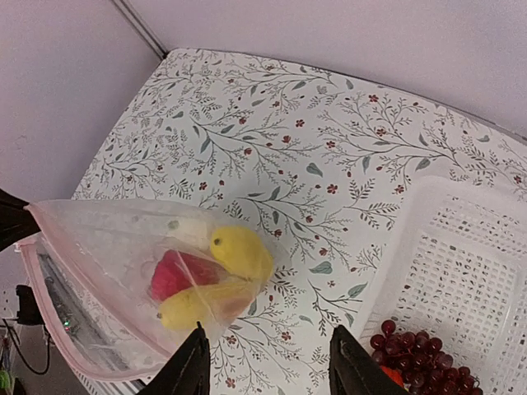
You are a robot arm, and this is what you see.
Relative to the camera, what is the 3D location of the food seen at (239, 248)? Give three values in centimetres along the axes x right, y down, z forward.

(-2.9, 6.0, 31.4)

